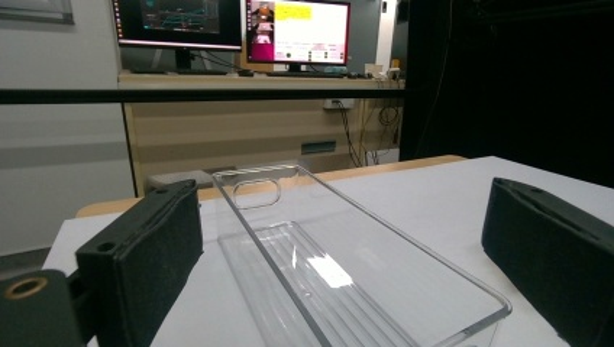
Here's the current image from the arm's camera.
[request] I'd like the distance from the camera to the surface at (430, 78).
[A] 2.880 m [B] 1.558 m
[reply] [B] 1.558 m
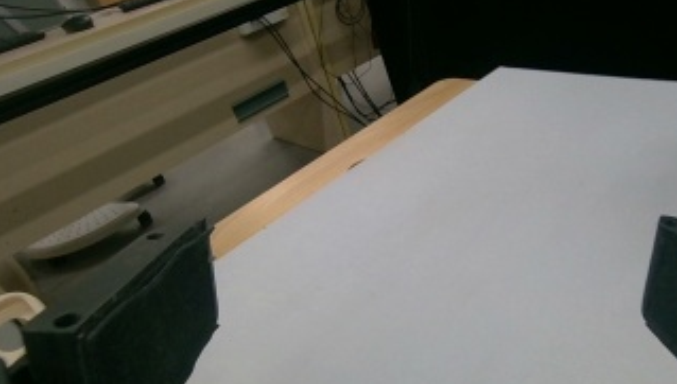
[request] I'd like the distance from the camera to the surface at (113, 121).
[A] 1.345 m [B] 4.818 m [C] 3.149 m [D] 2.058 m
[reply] [A] 1.345 m
